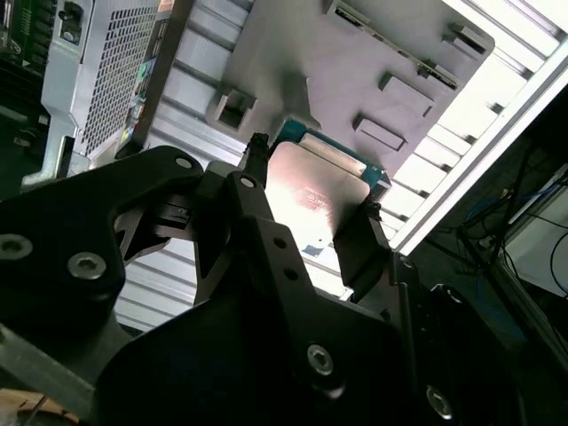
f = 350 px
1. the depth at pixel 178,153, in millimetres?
111 millimetres
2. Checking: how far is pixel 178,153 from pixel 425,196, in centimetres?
38.3 centimetres
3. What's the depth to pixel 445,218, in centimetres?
142.5 centimetres
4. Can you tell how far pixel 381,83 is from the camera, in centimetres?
35.0 centimetres
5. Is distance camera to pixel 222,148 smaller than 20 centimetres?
No
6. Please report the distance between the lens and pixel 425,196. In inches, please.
17.0 inches
